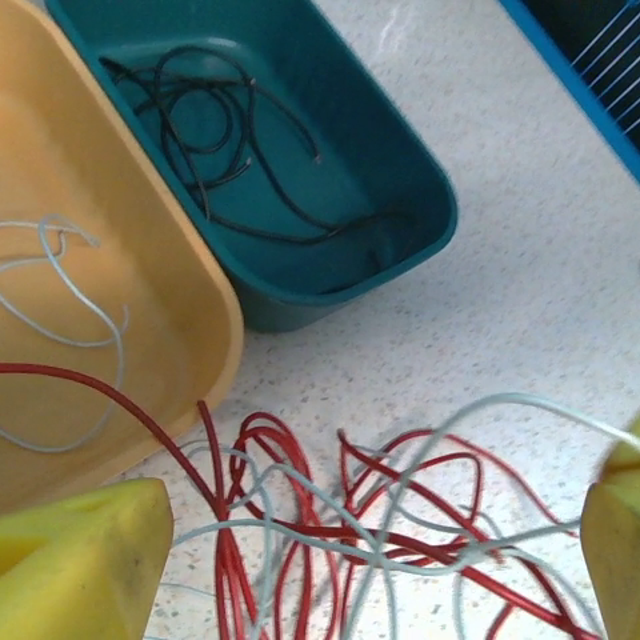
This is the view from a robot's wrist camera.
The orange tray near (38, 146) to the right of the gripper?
no
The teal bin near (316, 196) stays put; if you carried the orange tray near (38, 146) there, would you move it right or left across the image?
right
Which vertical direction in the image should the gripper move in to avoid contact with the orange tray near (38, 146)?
down
